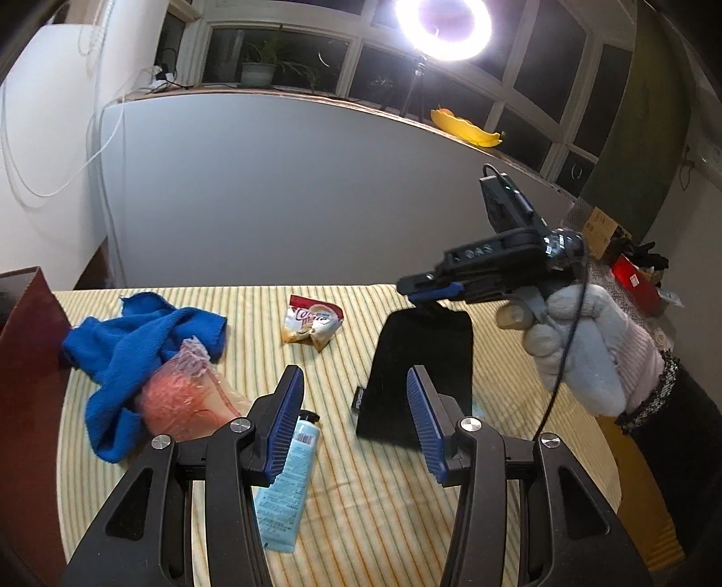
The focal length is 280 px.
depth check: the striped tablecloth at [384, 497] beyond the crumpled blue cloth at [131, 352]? Yes.
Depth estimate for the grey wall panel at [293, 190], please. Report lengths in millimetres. 561 mm.
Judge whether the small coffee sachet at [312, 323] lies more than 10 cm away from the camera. Yes.
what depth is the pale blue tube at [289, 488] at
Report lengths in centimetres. 15.6 cm.
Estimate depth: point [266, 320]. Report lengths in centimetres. 27.4 cm.
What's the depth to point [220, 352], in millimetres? 229 mm.
